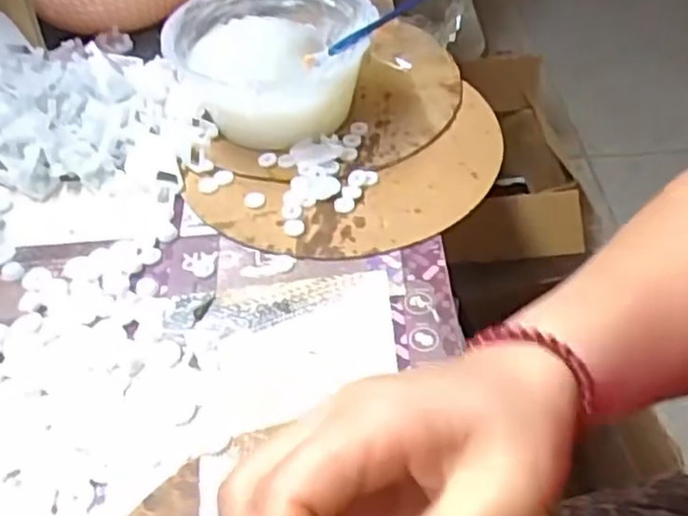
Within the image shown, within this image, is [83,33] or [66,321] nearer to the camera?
[66,321]

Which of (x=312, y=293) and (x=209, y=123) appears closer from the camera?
(x=312, y=293)

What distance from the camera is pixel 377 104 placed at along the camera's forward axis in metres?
0.542

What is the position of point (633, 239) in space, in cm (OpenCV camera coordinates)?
(12.9, -0.8, 30.9)

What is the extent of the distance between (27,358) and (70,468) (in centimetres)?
7.7

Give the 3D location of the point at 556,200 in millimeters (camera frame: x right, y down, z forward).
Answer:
(378, -102, 1238)

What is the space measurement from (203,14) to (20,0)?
0.128m

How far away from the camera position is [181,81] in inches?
20.92

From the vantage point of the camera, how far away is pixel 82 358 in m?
0.397

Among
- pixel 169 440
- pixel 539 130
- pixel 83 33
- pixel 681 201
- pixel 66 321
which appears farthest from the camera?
pixel 539 130

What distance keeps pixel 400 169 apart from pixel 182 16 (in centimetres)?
19.6

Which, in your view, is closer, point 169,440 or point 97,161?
point 169,440

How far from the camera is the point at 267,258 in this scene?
0.444 meters

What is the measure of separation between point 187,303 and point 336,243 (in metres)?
0.099

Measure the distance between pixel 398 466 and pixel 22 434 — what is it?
0.247m

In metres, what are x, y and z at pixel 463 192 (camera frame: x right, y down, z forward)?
(0.081, -0.045, 0.473)

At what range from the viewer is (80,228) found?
475mm

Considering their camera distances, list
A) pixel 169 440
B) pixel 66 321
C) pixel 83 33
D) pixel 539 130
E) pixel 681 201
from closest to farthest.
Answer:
pixel 681 201, pixel 169 440, pixel 66 321, pixel 83 33, pixel 539 130

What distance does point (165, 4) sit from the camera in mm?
643

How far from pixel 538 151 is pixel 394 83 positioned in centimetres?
97.1

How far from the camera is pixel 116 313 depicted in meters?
0.419

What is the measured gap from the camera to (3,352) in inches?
15.83

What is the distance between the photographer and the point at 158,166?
49.7 cm
